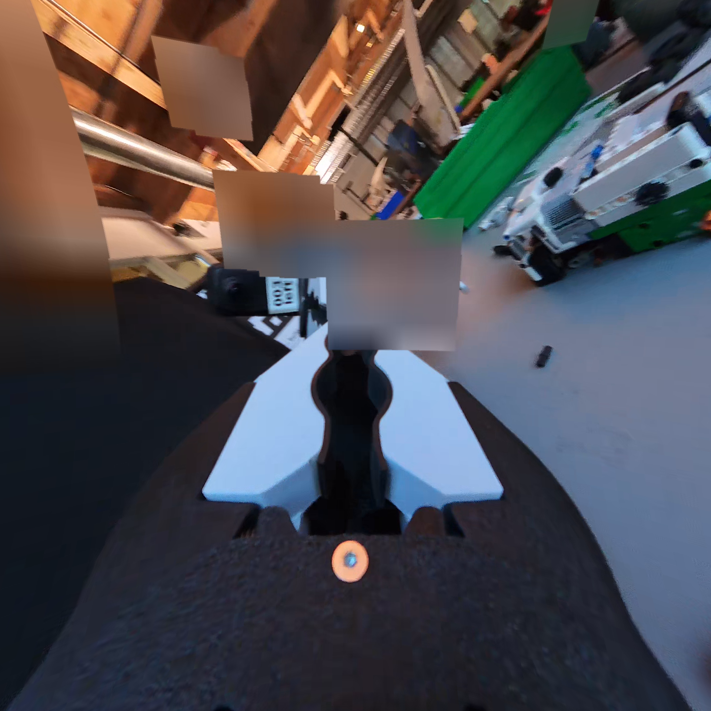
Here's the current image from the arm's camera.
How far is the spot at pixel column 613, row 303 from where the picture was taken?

It's roughly 0.195 meters from the lens.

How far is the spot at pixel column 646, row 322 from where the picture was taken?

It's roughly 0.169 meters from the lens.

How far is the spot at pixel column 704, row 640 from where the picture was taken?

It's roughly 0.092 meters from the lens.

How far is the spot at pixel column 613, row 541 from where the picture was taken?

It's roughly 0.123 meters from the lens.

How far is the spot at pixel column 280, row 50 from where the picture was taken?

It's roughly 3.243 meters from the lens.

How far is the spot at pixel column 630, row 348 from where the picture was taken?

It's roughly 0.167 meters from the lens.

